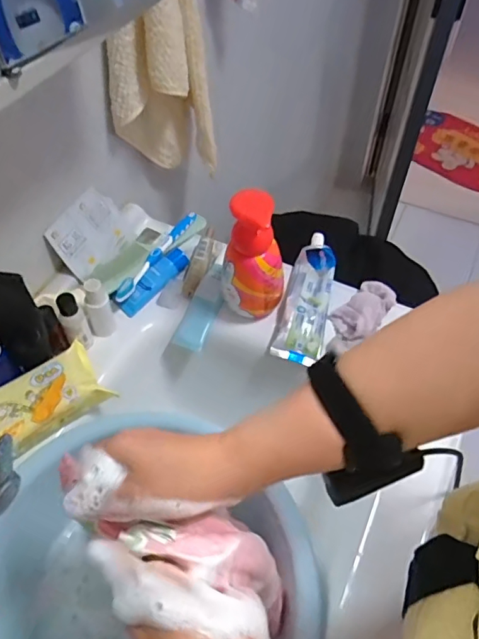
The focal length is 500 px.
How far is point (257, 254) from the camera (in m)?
0.54
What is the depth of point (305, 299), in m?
0.60
